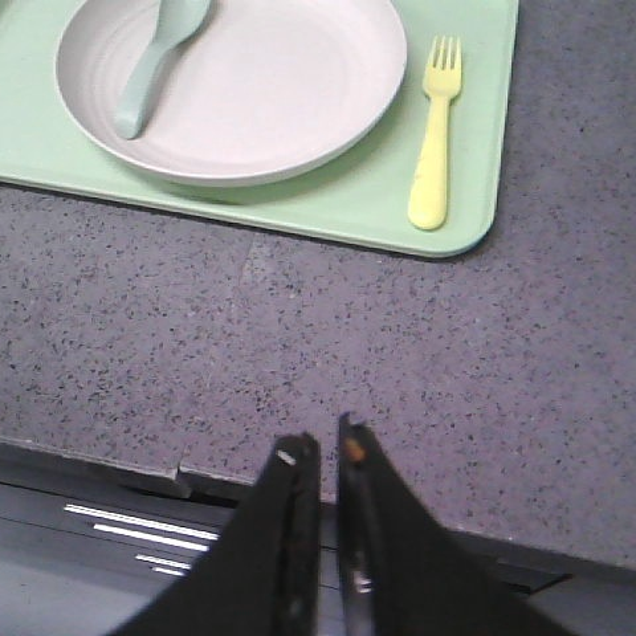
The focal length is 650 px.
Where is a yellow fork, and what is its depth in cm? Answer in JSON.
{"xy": [443, 76], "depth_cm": 44.2}
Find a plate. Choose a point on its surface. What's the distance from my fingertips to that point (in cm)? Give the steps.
Where the fingertips would meet: pixel (330, 481), depth ≈ 11.7 cm
Plate: pixel (281, 85), depth ≈ 44.1 cm
Ahead = object depth − fingertip depth = 44.1 − 11.7 = 32.4 cm
Right of the fingertips ≈ -2.5 cm
Down from the fingertips ≈ -17.8 cm
Straight-line distance = √(ahead² + right² + down²) = √(32.4² + (-2.5)² + (-17.8)²) = 37.1 cm
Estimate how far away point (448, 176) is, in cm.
39.6
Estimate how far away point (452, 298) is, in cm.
36.0
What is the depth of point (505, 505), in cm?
30.3
